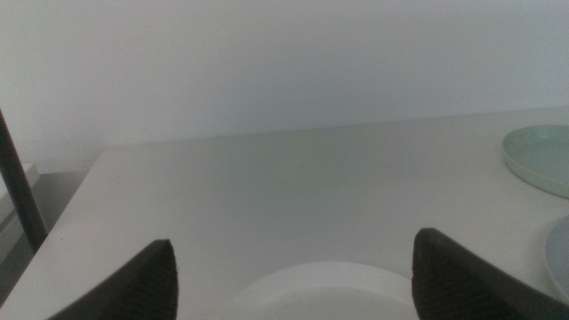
How much distance separates the camera from the dark thin pole?
(a) 0.427 metres
(b) 0.290 metres
=> a
Where does the dark thin pole sit laterally compared with the fingertips?
(a) left 0.267 metres
(b) right 0.267 metres
=> a
